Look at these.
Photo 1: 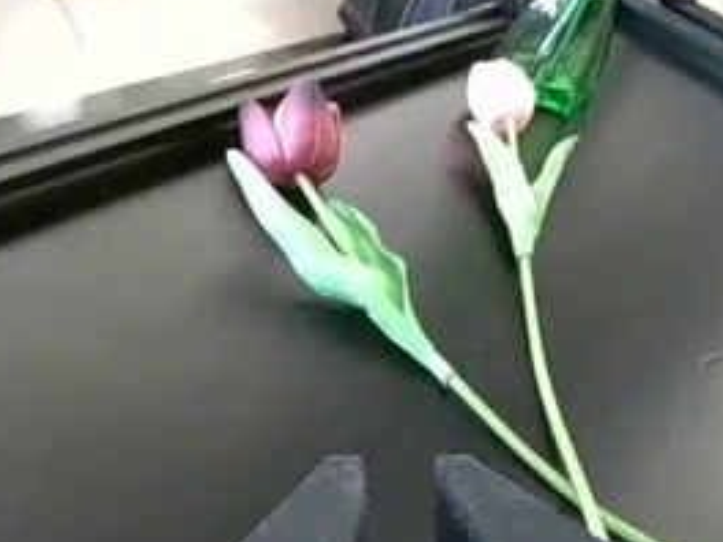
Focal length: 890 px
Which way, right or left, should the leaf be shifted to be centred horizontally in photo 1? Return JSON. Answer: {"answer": "left"}
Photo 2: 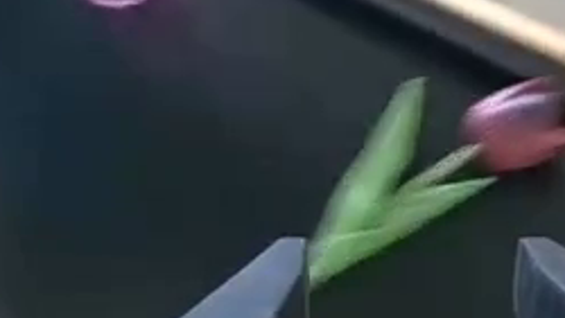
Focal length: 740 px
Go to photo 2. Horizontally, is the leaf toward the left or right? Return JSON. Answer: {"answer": "right"}
